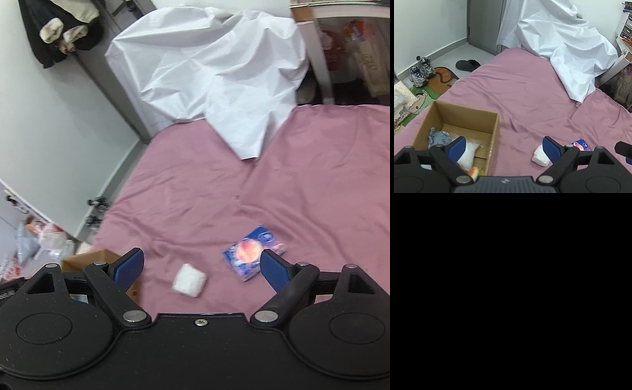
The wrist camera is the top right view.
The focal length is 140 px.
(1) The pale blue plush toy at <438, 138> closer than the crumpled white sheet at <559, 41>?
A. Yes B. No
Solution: A.
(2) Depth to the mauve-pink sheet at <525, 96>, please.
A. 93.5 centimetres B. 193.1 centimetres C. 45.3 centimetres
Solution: C.
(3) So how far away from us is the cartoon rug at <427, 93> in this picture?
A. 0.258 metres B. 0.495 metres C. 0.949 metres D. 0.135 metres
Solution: C.
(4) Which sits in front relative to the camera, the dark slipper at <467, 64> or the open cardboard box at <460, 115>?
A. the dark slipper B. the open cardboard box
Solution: B.
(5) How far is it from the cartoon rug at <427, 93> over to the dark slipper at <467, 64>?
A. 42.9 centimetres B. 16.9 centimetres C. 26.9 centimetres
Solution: A.
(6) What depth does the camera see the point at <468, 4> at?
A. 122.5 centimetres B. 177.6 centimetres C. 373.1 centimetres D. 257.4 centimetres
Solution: A.
